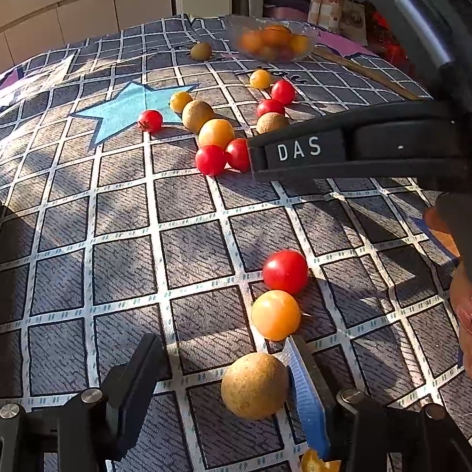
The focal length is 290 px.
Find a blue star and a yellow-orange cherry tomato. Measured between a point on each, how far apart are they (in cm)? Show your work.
Blue star: pixel (116, 114), depth ≈ 23.2 cm
Yellow-orange cherry tomato: pixel (275, 312), depth ≈ 11.9 cm
Difference across the image ≈ 20.1 cm
Depth difference = 23.2 - 11.9 = 11.3 cm
Straight-line distance = √(difference across the image² + depth difference²) = √(20.1² + 11.3²) = 23.1 cm
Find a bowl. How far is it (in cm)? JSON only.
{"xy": [267, 40], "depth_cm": 27.7}
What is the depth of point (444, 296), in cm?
13.7
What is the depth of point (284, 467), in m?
0.098
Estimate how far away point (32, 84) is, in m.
0.317
